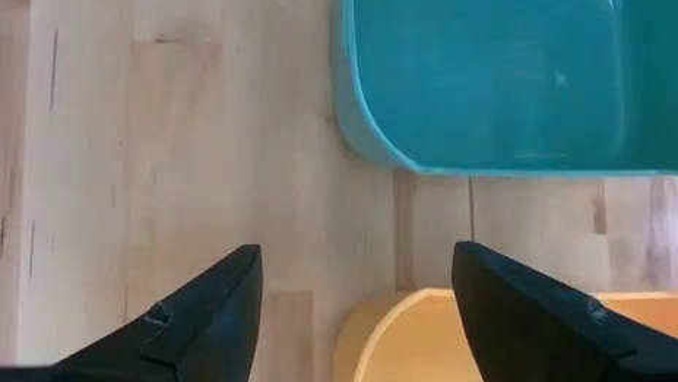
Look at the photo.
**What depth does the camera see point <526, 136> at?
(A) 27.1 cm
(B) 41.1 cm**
A

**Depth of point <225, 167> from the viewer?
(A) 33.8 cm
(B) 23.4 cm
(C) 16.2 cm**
B

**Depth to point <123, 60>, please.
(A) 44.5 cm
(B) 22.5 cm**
B

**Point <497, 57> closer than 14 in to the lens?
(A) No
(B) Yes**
B

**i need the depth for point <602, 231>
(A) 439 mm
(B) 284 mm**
B

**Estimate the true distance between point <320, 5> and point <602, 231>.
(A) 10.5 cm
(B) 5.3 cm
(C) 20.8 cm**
C

